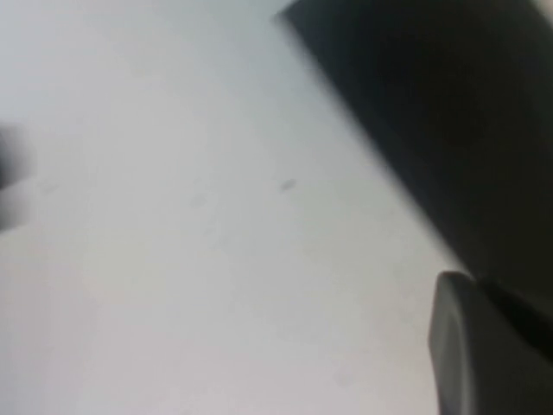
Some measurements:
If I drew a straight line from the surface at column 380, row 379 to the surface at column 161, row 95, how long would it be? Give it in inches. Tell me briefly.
The distance is about 6.8 inches.
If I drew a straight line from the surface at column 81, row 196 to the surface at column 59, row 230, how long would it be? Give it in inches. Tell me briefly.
The distance is about 1.0 inches.
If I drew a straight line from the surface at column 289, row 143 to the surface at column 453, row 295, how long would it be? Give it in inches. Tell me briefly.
The distance is about 6.1 inches.
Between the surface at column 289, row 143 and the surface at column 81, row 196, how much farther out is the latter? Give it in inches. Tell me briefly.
That's about 1.5 inches.
